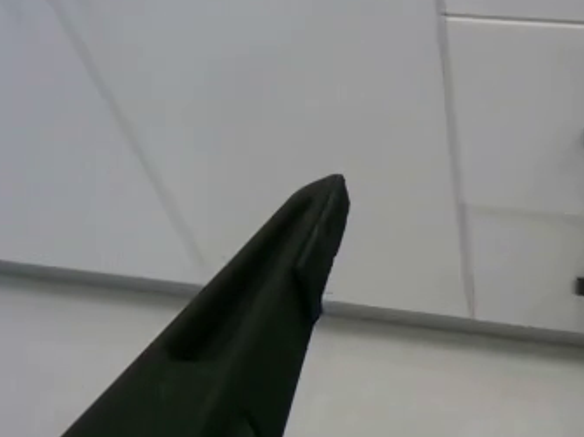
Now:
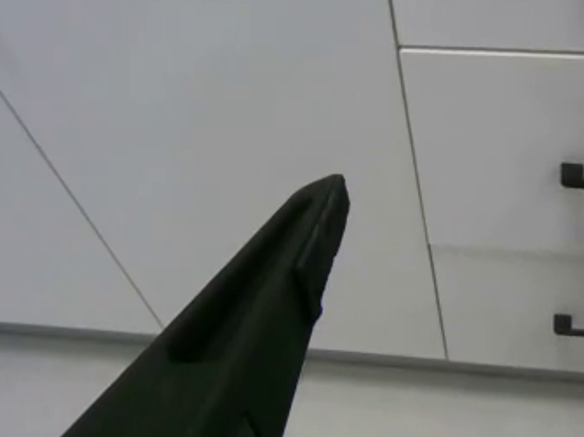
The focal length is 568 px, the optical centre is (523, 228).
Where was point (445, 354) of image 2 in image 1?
[470, 313]
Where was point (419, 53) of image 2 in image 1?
[462, 21]
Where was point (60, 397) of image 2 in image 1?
[116, 341]
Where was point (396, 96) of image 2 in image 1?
[438, 62]
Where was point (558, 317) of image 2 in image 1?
[579, 280]
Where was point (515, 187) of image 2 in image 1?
[543, 150]
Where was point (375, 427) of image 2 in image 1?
[403, 380]
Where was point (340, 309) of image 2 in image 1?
[376, 265]
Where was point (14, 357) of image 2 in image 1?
[76, 303]
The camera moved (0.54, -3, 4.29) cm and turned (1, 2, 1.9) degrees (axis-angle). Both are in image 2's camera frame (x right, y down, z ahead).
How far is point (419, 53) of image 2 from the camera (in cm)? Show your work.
Same point in image 1: (462, 21)
Lens distortion: small
Corrected for the turn = (462, 21) rotated by (-1, -2, -1.9) degrees = (436, 34)
Parallax in y = 34 - 53 = -19 px
Pixels from centre = 34 - 228 = -194 px
Depth = (focal length * move down - pixels from centre * move ahead) / parallax = (568 * (-3) - (-194) * 4.29) / (-19) = (-1704 - (-832.26)) / (-19) = -871.74 / (-19) = 45.9 cm
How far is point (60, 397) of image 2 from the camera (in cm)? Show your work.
Same point in image 1: (116, 341)
Lens distortion: small
Corrected for the turn = (116, 341) rotated by (-1, -2, -1.9) degrees = (88, 369)
Parallax in x = 88 - 60 = 28 px
Pixels from centre = 88 - 523 = -435 px
Depth = (focal length * move right - pixels from centre * move ahead) / parallax = (568 * 0.54 - (-435) * 4.29) / 28 = (306.72 - (-1866.15)) / 28 = 2172.87 / 28 = 77.6 cm
